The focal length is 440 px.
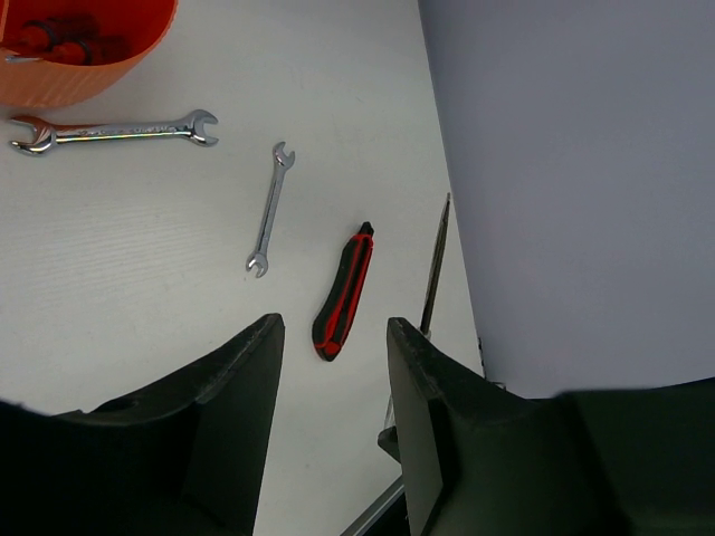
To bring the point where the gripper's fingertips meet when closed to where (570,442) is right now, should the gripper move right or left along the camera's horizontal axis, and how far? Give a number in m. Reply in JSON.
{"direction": "right", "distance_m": 0.024}

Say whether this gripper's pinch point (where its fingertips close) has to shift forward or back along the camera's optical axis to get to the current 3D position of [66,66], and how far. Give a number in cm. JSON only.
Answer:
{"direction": "forward", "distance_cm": 6.0}

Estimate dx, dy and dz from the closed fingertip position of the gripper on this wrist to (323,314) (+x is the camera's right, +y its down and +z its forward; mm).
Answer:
(-24, 23, 293)

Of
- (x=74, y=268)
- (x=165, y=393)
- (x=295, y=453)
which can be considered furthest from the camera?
(x=295, y=453)

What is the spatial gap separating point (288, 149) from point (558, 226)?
414 mm

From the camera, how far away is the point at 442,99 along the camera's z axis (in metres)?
0.690

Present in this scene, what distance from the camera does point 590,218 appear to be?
0.599 metres

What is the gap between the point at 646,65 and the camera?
1.701ft

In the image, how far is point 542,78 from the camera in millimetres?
592

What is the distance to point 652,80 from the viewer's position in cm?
51.8

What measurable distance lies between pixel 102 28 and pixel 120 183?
99mm

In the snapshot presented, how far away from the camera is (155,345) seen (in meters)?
0.326

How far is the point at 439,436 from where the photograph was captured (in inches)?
2.85

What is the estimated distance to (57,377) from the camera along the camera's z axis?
0.279 metres

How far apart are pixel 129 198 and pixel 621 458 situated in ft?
1.138

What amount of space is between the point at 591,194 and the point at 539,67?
0.188 meters

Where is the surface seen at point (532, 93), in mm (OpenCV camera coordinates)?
(250, -254, 605)

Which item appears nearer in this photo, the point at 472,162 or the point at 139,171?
the point at 139,171

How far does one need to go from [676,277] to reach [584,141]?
21.2 cm

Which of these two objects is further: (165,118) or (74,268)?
(165,118)

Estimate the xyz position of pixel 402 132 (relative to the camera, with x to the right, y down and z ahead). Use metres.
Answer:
(0.065, -0.188, 0.574)

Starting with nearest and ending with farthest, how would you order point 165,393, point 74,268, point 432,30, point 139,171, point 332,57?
point 165,393
point 74,268
point 139,171
point 332,57
point 432,30

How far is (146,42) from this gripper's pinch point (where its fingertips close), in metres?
0.219

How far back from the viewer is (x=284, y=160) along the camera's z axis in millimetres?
422

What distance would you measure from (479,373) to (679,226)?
1.120 feet

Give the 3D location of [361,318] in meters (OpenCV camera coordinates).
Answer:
(0.009, 0.050, 0.496)

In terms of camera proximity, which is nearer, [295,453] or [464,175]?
[295,453]
